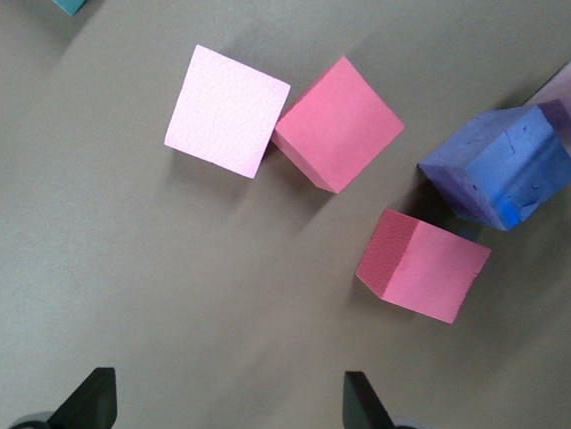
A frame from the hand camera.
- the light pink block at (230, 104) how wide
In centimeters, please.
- 5.8 cm, roughly.
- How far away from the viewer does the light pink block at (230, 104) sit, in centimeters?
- 22.7 cm, roughly.
